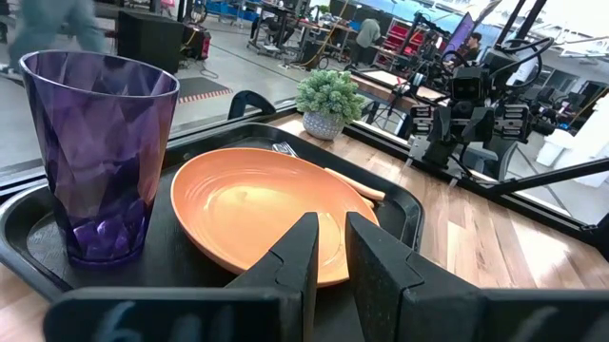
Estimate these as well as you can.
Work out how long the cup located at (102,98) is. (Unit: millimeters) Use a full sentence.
The estimated length of the cup located at (102,98) is 169 millimeters.
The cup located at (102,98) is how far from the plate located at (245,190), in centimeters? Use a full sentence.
From the plate located at (245,190) to the cup located at (102,98) it is 23.9 centimeters.
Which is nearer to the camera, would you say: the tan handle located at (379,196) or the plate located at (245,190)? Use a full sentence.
Between the tan handle located at (379,196) and the plate located at (245,190), the one more in the foreground is the plate.
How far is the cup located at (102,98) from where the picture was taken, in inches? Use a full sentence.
From where the picture was taken, the cup located at (102,98) is about 7.3 inches away.
